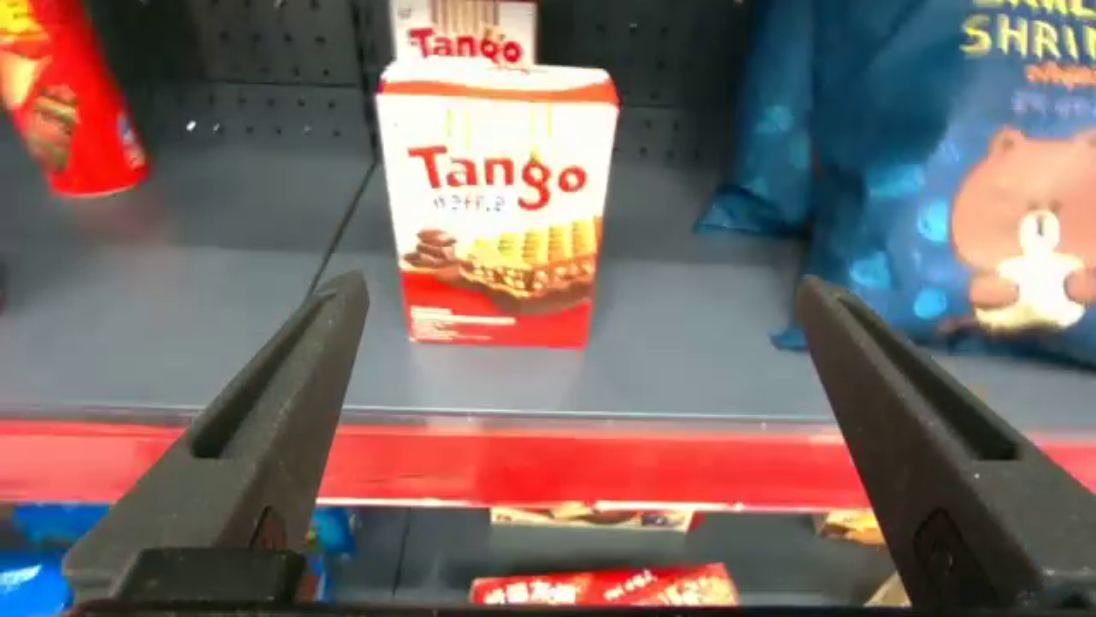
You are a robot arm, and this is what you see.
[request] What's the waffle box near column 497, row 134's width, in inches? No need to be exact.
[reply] 4
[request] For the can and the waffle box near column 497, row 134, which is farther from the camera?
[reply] can
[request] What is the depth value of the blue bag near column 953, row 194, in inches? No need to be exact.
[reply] 11
